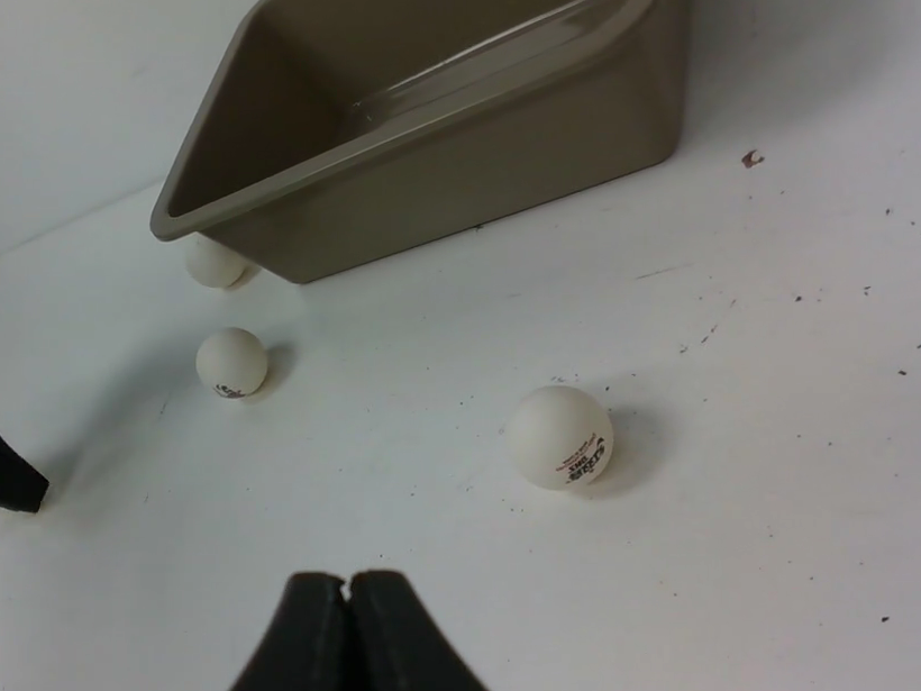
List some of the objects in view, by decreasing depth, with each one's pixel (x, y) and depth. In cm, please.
white ball: [209, 262]; 66.5 cm
white ball: [233, 363]; 57.3 cm
white ball: [558, 437]; 38.5 cm

